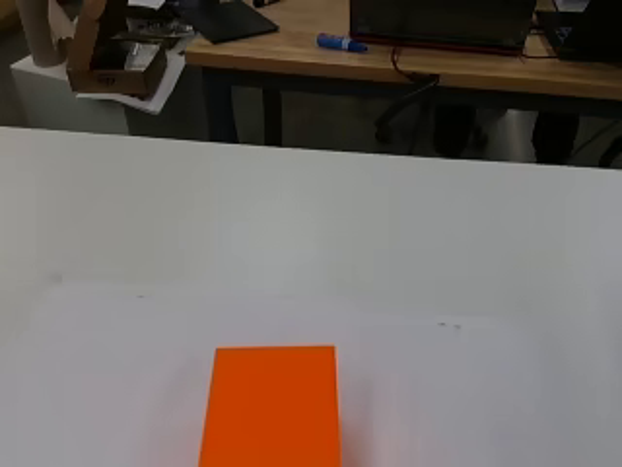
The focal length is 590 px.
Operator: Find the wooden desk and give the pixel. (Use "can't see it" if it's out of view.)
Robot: (290,49)
